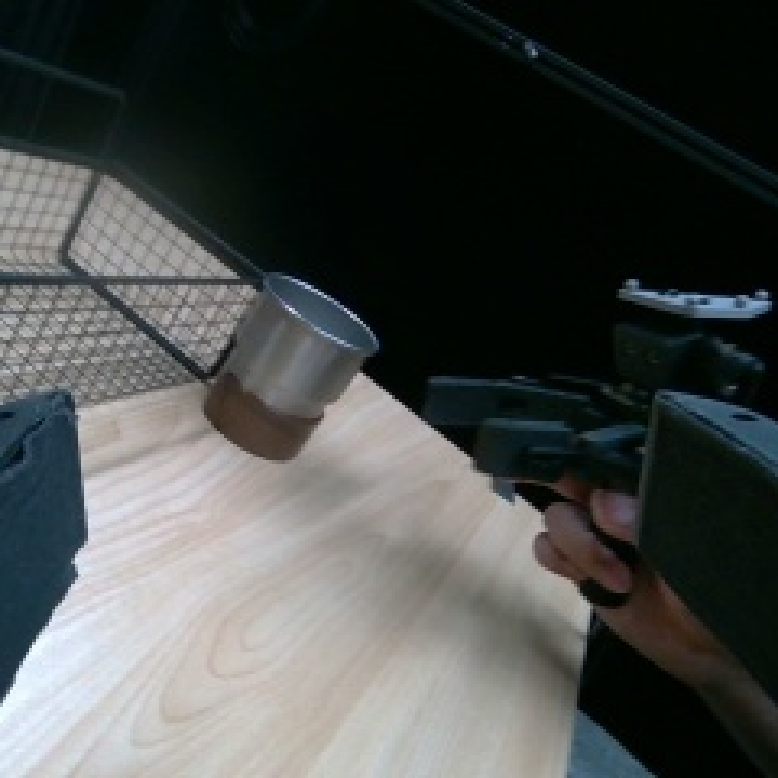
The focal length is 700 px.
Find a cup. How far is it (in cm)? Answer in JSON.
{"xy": [303, 345], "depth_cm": 37.6}
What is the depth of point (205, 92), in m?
1.21
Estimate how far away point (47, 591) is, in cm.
8.2
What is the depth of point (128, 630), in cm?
24.7
